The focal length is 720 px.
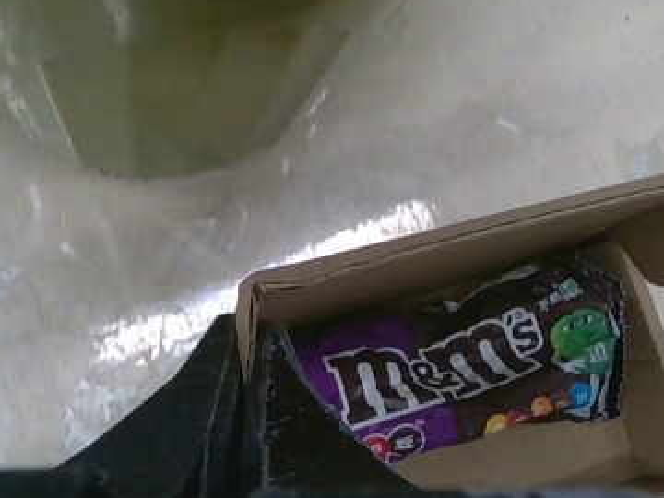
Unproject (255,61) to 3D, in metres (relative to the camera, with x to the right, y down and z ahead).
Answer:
(-0.014, -0.034, 0.130)

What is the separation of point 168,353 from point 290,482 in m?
0.157

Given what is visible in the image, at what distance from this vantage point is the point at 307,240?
9.49 inches

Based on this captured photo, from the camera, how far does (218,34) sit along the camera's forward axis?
0.370ft

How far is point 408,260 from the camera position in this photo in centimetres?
14.1

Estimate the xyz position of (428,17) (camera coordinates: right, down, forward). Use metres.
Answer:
(0.037, -0.088, 0.271)

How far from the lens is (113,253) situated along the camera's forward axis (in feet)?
0.737

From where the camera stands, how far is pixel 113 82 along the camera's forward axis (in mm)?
131

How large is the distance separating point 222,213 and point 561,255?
0.348ft

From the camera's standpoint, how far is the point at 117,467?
0.075 meters

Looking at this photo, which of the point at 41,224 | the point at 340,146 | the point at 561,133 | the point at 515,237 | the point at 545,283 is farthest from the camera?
the point at 561,133

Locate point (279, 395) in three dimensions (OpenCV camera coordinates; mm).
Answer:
(-7, 20, 101)

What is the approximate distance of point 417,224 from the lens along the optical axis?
0.252 meters

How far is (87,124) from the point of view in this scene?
0.158 metres

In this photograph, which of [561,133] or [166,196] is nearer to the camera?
[166,196]

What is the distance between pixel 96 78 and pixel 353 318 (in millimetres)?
92

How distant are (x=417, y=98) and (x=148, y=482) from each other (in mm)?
212

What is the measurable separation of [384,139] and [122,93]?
0.436 ft

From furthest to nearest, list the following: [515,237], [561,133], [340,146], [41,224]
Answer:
[561,133], [340,146], [41,224], [515,237]

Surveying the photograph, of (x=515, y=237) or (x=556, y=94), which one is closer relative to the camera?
(x=515, y=237)

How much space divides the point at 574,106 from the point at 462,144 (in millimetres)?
51

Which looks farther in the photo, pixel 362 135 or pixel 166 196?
pixel 362 135

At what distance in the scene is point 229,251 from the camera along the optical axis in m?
0.234
